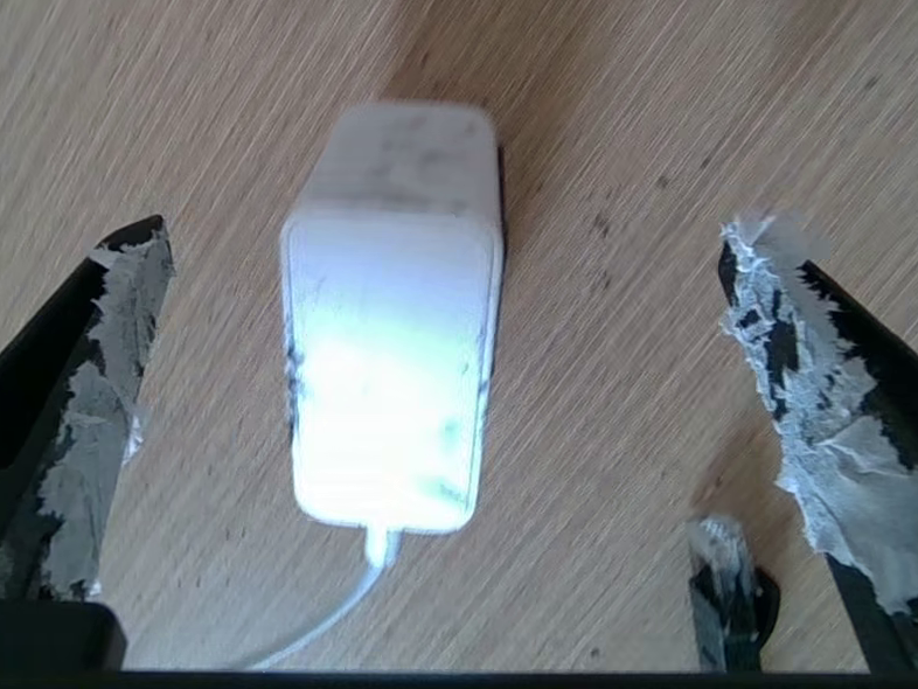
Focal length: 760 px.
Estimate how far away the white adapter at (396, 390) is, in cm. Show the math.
Actual span ≈ 2.8 cm
Opposite edges: (287, 380), (488, 399)
Apparent span = √((488 − 287)² + (399 − 380)²) = 202 px
Depth = focal length × actual span ÷ apparent span = 760 × 2.8 ÷ 202 = 10.5 cm
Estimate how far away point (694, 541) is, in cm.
16.1
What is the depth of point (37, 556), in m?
0.074
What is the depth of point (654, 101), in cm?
14.8
